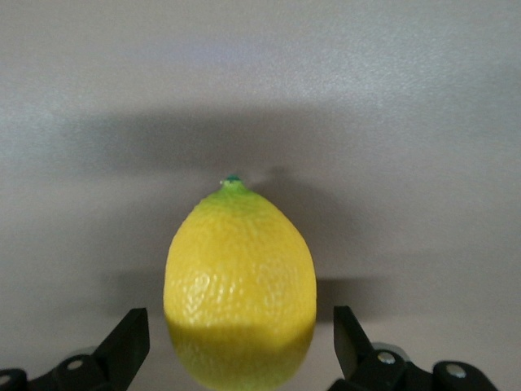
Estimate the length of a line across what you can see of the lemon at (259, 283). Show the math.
True size ≈ 6.0 cm
Edges: (164, 283), (315, 283)
Size in pixels = 315 - 164 = 151 px
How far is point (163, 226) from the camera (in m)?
0.164
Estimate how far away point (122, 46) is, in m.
0.142
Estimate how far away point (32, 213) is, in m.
0.168
